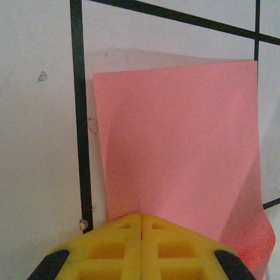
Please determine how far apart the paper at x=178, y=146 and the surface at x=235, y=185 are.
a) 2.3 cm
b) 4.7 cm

b

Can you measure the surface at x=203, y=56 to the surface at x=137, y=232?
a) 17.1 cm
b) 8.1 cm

b

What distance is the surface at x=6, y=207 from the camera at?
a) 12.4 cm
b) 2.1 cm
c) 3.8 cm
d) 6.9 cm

d

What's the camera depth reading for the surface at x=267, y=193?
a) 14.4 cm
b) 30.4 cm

a

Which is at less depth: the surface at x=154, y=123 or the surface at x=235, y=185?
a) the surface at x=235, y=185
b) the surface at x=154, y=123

b

